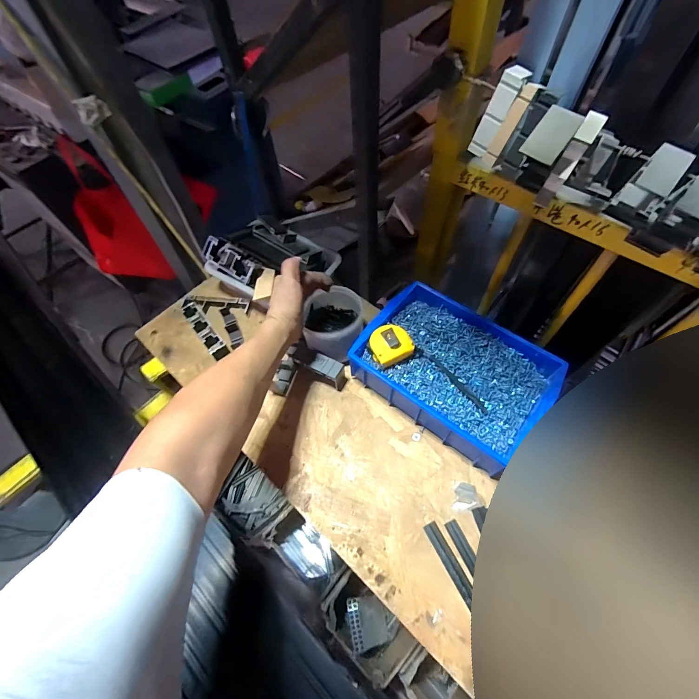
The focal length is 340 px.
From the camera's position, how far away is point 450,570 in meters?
0.47

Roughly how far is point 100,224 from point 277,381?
42.63 inches

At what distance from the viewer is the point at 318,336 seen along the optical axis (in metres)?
0.59

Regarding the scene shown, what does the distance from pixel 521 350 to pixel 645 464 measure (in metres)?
0.36

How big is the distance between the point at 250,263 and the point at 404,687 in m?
0.94

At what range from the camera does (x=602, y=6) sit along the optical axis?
0.38 m

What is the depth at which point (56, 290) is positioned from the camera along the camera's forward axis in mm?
2112

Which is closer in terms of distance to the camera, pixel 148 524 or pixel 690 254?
pixel 148 524

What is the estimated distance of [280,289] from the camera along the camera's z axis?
49.0 centimetres

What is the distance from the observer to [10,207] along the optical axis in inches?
71.91

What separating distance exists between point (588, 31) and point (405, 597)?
74.2 centimetres

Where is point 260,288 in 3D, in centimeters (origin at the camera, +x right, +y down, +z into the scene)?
(-17.3, -11.7, 66.1)

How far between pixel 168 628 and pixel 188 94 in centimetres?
132.9

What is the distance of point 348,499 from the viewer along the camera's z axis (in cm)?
53.0

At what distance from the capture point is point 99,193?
117.0 cm

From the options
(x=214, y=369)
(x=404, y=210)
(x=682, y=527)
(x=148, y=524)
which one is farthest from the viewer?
(x=404, y=210)

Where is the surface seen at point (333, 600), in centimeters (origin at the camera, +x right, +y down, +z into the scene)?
(-3.9, 58.5, 79.8)

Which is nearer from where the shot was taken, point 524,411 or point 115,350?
point 524,411

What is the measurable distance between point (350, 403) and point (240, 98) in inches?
21.14

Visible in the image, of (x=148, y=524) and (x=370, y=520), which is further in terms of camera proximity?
(x=370, y=520)

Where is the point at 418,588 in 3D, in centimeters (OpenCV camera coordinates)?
(9.5, 32.7, 46.7)

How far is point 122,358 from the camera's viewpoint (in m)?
1.79

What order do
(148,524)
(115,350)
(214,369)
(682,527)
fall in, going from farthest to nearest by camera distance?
(115,350), (682,527), (214,369), (148,524)
